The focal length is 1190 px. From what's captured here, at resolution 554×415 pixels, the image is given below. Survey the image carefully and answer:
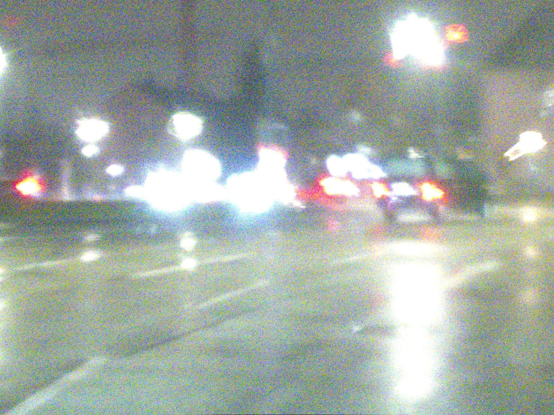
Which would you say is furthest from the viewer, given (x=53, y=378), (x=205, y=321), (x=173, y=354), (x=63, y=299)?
(x=63, y=299)

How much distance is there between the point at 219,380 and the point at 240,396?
0.58 meters

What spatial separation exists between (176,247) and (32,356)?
11.9 m

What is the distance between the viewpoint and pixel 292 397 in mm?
8036

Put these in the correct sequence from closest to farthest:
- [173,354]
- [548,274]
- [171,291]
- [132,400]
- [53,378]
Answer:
[132,400] < [53,378] < [173,354] < [171,291] < [548,274]

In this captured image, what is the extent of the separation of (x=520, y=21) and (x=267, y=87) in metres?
9.88

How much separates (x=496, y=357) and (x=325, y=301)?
4288 millimetres

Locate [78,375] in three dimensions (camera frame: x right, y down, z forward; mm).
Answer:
(-1443, 1214, 8640)

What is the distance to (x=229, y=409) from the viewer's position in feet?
25.7

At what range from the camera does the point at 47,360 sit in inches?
375

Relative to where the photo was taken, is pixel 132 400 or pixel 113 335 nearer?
pixel 132 400

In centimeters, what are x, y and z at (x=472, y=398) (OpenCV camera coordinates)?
(133, 129, 804)

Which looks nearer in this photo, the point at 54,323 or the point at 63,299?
the point at 54,323

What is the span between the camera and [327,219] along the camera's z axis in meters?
45.5

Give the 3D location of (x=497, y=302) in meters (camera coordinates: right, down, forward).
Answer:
(2.55, 1.09, 13.76)

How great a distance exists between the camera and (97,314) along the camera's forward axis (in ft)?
40.8

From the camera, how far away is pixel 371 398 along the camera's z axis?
801 centimetres

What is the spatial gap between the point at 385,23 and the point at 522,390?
126 feet

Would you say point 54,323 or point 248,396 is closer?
point 248,396

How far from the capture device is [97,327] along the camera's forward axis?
11.3m

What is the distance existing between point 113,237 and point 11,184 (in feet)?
152

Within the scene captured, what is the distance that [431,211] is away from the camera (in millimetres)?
33097

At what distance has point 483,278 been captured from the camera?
16.4 meters
